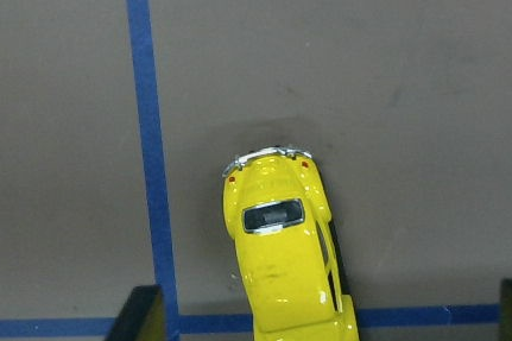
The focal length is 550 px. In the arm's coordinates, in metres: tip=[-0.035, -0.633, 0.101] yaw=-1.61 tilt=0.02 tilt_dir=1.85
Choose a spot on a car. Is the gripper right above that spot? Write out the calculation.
Car: pixel (278, 216)
Spot straight below the gripper: (319, 209)
Offset right in the image ≈ -0.017 m
Offset up in the image ≈ -0.002 m
Image right, in the arm's axes = (cos(yaw), sin(yaw)) = (cos(-1.61), sin(-1.61)) = (-0.039, -0.999)
Image up, in the arm's axes = (-sin(yaw), cos(yaw)) = (0.999, -0.039)
Move = offset right · image right + offset up · image up = -0.017 · (-0.039, -0.999) + (-0.002) · (0.999, -0.039) = (-0.001, 0.017) m
Target = tip + move = (-0.035, -0.633) + (-0.001, 0.017) = (-0.036, -0.616) m
Length of the move = √((-0.001)² + 0.017²) = 0.017 m
Lined up (within 0.02 m)? 0.017 < 0.02, so yes
